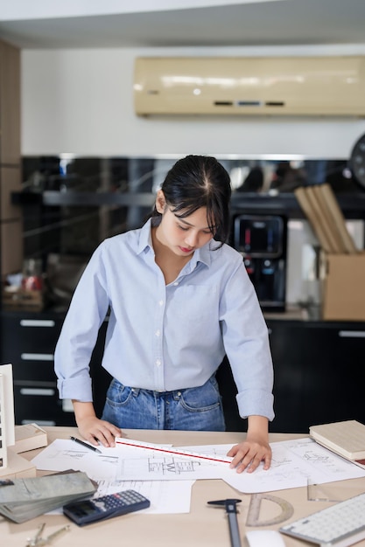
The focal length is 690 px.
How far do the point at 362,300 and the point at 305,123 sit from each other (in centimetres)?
103

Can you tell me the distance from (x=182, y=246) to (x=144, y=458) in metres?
0.52

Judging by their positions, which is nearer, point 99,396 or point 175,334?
point 175,334

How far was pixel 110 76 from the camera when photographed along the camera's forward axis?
3.86 metres

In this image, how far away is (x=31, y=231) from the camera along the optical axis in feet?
13.1

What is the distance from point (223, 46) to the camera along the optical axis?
3.72m

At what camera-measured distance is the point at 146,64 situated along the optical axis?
353 centimetres

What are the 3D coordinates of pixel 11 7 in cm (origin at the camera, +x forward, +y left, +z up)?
(325, 81, 126)

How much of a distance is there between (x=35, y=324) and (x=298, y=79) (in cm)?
182

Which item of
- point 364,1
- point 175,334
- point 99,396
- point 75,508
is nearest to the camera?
point 75,508

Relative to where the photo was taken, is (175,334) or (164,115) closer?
(175,334)

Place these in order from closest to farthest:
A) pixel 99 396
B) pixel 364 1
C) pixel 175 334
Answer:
1. pixel 175 334
2. pixel 364 1
3. pixel 99 396

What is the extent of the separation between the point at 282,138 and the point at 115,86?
3.21 feet

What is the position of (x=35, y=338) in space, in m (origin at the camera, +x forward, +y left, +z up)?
(3.52, 0.75, -0.33)

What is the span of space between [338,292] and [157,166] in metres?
1.23

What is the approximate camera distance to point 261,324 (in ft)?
5.96

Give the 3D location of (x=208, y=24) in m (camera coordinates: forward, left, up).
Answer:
(3.26, -0.12, 1.18)

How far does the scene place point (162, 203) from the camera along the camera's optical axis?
1.76 metres

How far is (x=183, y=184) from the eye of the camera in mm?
1678

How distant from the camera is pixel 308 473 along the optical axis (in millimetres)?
1559

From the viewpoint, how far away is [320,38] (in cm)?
353

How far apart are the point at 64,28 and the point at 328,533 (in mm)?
2877
